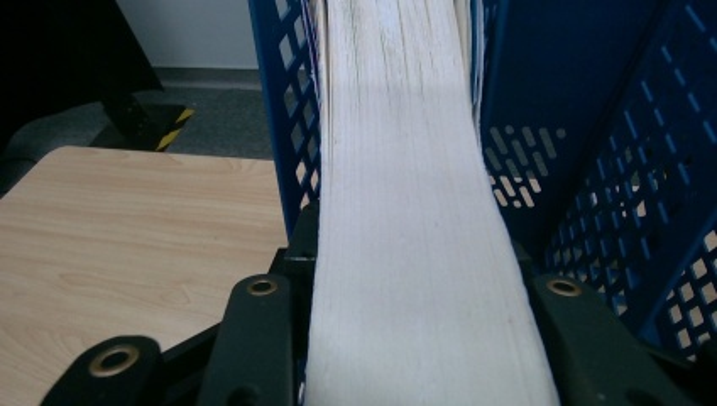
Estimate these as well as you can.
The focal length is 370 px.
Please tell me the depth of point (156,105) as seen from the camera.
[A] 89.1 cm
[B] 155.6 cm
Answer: B
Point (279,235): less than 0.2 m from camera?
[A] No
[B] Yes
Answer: A
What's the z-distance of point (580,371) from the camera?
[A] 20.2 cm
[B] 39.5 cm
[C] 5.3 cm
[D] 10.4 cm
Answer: C
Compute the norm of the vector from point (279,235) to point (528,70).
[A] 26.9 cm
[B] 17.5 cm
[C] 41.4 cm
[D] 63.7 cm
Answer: A
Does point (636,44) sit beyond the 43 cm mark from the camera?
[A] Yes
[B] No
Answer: B
